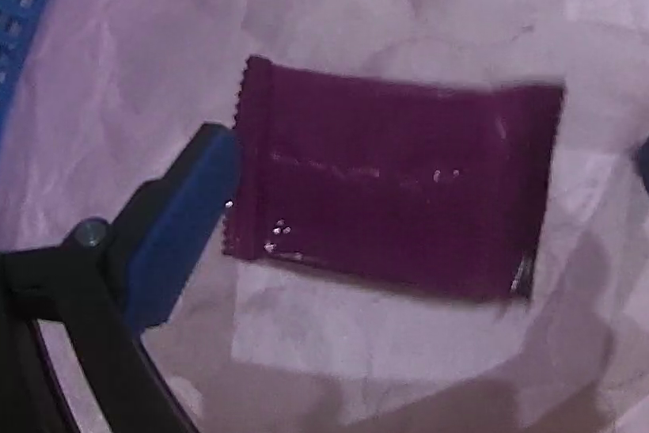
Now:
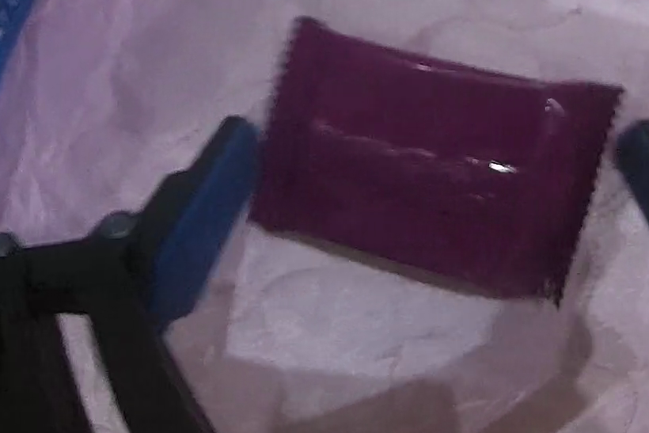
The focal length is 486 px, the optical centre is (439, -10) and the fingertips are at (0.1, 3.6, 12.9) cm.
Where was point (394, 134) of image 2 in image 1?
[346, 157]
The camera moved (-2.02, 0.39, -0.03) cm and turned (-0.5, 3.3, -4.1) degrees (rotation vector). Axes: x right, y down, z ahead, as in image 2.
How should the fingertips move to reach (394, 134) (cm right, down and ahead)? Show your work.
Same point in image 1: (346, 157)
Lens distortion: small
Without the rotation = (346, 157) rotated by (0.5, -3.3, 4.1) degrees = (305, 146)
Parallax in x = 305 - 394 = -89 px
Pixels from centre = 305 - 439 = -134 px
Depth = (focal length * move right - pixels from centre * move ahead) / parallax = (486 * (-2.02) - (-134) * (-0.03)) / (-89) = (-981.72 - 4.02) / (-89) = -985.74 / (-89) = 11.1 cm
Right of the camera = (x - centre x) * depth / focal length = (394 - 439) * 11.1 / 486 = -1.0 cm
Down from the camera = (y - centre y) * depth / focal length = (134 - (-10)) * 11.1 / 486 = 3.3 cm
From the fingertips = (right, down, depth) - fingertips = (-1.0, 3.3, 11.1) - (0.1, 3.6, 12.9) = (-1.1, -0.3, -1.8) cm
Between the fingers? yes
